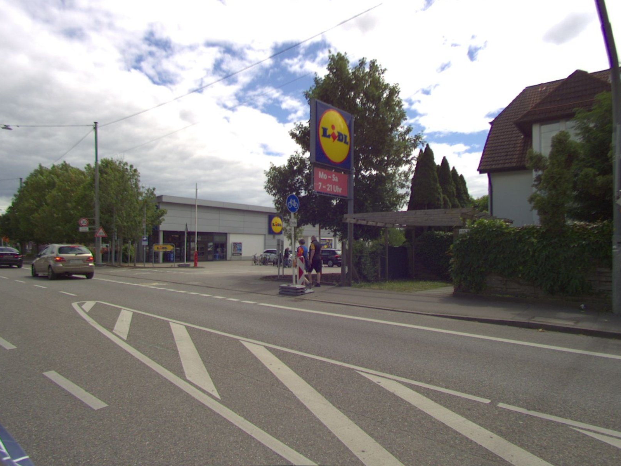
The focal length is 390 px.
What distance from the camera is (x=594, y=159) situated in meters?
11.2

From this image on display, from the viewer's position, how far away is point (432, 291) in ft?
40.4

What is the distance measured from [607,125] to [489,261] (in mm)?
4676

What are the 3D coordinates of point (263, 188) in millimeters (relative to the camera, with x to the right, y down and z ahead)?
(-2453, -2250, 19975)

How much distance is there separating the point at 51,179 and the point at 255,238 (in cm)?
2371

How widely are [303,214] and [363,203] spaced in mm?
3216

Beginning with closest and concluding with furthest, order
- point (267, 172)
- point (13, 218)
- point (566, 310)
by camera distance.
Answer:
point (566, 310) → point (267, 172) → point (13, 218)

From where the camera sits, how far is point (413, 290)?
1289 centimetres

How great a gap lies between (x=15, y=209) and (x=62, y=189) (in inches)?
732

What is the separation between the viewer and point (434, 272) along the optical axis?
18276mm

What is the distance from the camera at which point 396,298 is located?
1100 cm

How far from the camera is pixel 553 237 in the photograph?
32.5 ft

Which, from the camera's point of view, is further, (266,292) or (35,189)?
(35,189)

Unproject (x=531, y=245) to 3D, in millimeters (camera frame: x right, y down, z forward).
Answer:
(5617, 312, 10056)

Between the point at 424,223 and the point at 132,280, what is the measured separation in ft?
43.9

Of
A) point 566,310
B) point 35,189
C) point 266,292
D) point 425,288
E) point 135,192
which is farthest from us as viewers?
point 35,189

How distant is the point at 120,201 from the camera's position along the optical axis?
1143 inches

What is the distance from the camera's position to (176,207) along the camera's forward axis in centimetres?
4089

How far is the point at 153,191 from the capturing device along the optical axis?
27.6 meters

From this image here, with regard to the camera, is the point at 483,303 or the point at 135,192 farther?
the point at 135,192

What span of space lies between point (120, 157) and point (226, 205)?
17.2m

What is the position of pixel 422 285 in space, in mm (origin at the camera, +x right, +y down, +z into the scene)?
(4272, 1927, 14906)

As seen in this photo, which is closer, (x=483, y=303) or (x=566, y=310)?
(x=566, y=310)
